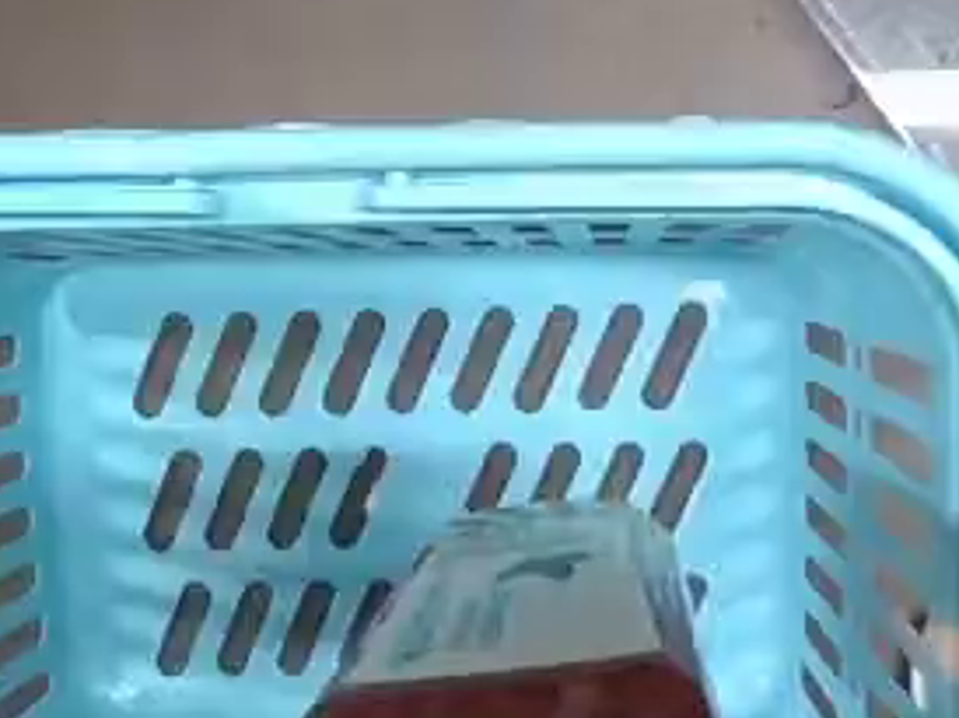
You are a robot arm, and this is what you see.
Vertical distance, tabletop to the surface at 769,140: 18 cm
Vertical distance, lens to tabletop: 46 cm
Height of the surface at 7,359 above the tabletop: 3 cm
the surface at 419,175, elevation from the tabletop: 18 cm
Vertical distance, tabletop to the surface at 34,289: 2 cm
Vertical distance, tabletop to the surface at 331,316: 0 cm
